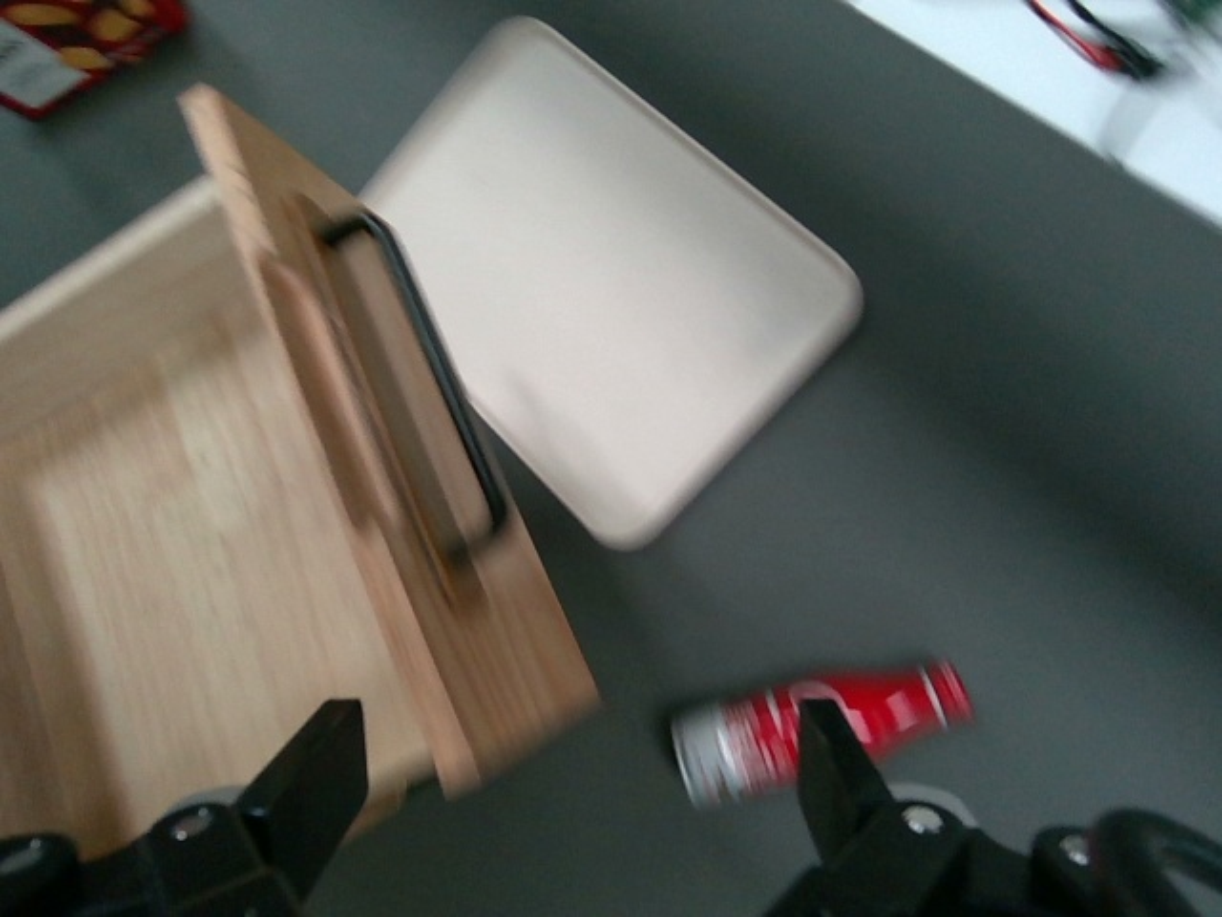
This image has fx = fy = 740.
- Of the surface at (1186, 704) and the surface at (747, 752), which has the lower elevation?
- The surface at (1186, 704).
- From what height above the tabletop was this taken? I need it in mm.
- Approx. 534 mm.
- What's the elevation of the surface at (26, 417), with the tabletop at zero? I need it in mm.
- Approx. 232 mm.
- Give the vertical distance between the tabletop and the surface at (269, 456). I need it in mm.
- Approx. 225 mm.
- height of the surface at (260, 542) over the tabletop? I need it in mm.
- Approx. 227 mm.
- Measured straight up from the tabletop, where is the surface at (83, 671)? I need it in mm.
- Approx. 230 mm.
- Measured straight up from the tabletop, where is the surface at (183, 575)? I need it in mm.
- Approx. 227 mm.
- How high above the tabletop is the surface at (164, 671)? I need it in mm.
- Approx. 230 mm.
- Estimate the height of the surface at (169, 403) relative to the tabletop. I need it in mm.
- Approx. 223 mm.
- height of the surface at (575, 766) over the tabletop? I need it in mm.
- Approx. 0 mm.
